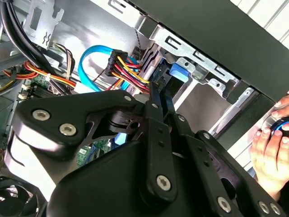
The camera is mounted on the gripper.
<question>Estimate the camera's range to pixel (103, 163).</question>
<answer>6.9 cm</answer>
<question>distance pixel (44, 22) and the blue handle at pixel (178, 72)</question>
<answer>18.5 cm</answer>
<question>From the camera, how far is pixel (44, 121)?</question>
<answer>6.9 cm</answer>
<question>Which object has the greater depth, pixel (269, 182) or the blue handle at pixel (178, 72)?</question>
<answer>Pixel (269, 182)</answer>
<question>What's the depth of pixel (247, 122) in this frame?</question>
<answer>15.9 cm</answer>
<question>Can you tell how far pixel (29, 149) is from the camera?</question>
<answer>6.8 cm</answer>
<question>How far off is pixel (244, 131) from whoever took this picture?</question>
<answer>16.4 cm</answer>
